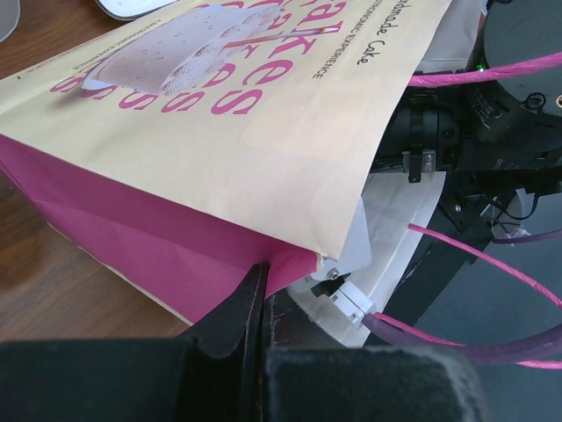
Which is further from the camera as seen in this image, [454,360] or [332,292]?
[332,292]

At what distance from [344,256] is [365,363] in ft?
0.407

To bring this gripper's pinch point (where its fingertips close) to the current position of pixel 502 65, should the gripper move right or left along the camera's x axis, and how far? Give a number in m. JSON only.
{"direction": "right", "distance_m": 0.082}

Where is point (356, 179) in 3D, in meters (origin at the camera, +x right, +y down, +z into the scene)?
(0.021, -0.010, 0.104)

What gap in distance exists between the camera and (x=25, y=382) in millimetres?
31

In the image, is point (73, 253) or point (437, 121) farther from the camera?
point (73, 253)

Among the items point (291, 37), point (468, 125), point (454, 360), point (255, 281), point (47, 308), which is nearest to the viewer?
point (454, 360)

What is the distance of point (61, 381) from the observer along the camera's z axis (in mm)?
31

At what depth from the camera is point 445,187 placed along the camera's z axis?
477 mm

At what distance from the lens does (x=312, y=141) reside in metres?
0.119

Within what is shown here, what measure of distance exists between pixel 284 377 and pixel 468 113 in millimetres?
164

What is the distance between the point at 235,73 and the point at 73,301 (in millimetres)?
262

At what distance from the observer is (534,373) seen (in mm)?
490

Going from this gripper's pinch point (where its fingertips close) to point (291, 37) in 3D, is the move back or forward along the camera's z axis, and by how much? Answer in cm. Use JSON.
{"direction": "forward", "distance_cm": 3.6}

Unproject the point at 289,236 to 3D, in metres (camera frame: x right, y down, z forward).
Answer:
(0.001, 0.007, 0.103)

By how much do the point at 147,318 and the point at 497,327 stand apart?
463mm

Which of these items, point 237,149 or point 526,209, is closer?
point 237,149

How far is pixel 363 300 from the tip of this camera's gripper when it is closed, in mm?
55

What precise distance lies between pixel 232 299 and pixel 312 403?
74mm

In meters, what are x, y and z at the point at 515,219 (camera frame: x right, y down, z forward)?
(0.345, 0.008, 0.510)

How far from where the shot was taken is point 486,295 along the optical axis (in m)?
0.482

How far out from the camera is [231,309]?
0.093 m

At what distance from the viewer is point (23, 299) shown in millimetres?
292

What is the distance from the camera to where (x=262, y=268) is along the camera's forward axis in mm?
134

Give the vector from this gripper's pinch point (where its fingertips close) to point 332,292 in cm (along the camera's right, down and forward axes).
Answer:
(3.1, 1.4, 2.0)

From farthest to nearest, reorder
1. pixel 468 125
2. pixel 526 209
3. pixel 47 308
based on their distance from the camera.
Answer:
pixel 526 209 → pixel 47 308 → pixel 468 125

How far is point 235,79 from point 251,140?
53 mm
